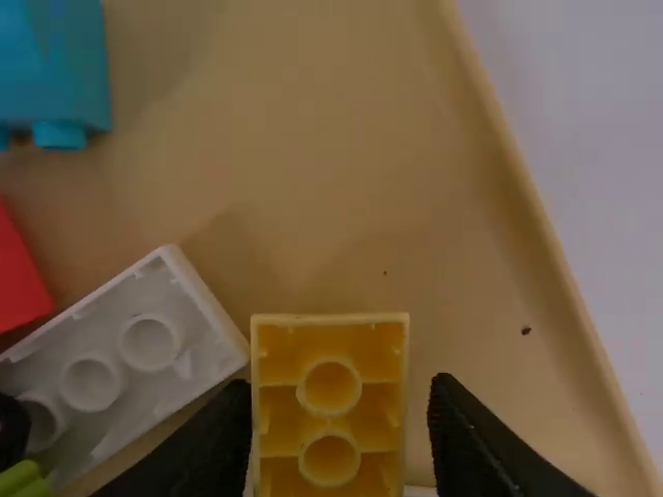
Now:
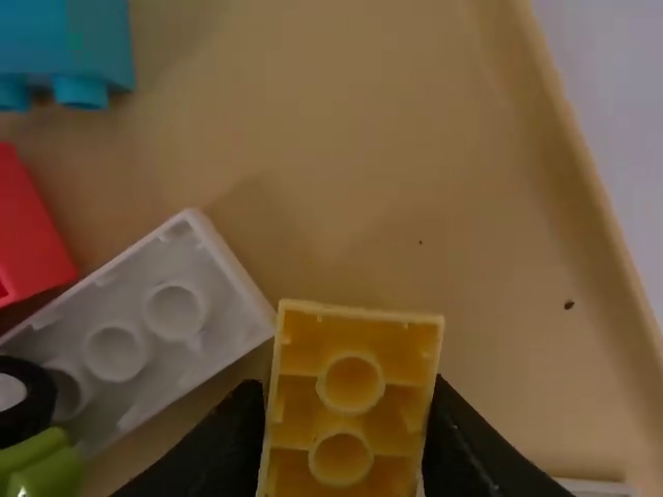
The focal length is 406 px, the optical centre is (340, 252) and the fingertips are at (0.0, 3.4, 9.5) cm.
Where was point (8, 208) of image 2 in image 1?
out of view
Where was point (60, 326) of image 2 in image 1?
[37, 359]
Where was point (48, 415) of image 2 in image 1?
[21, 447]
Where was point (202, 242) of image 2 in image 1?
[176, 277]
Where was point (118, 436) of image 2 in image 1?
[92, 465]
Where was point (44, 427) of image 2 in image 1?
[17, 460]
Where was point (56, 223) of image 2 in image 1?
[35, 258]
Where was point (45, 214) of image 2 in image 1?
[24, 252]
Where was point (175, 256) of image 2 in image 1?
[150, 290]
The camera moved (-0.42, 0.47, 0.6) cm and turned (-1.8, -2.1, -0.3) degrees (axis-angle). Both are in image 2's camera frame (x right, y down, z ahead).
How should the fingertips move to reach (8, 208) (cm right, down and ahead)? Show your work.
In image 1: out of view, so can't triangulate
Estimated depth ≈ 7.9 cm
Right of the camera = (x − centre x) × depth / focal length = (8 − 340) × 7.9 / 406 = -6.5 cm
Down from the camera = (y − centre y) × depth / focal length = (208 − 252) × 7.9 / 406 = -0.9 cm
Offset = (right, down, depth) − fingertips = (-6.5, -0.9, 7.9) − (0.0, 3.4, 9.5) = (-6.5, -4.3, -1.6) cm
Would closing now pinch that exact spot? no
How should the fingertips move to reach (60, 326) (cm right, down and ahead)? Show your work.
In image 1: (37, 359)
Lens distortion: small
Corrected for the turn = (37, 359) rotated by (1.8, 2.1, 0.3) degrees = (61, 341)
Disparity in y = 341 − 326 = 15 px
Pixels from centre = 341 − 252 = 89 px
Depth = (focal length × move down − pixels from centre × move ahead) / disparity = (406 × 0.47 − 89 × 0.6) / 15 = (190.82 − 53.4) / 15 = 137.42 / 15 = 9.2 cm
Right of the camera = (x − centre x) × depth / focal length = (60 − 340) × 9.2 / 406 = -6.3 cm
Down from the camera = (y − centre y) × depth / focal length = (326 − 252) × 9.2 / 406 = 1.7 cm
Offset = (right, down, depth) − fingertips = (-6.3, 1.7, 9.2) − (0.0, 3.4, 9.5) = (-6.3, -1.7, -0.3) cm
Would closing now pinch that exact spot? no
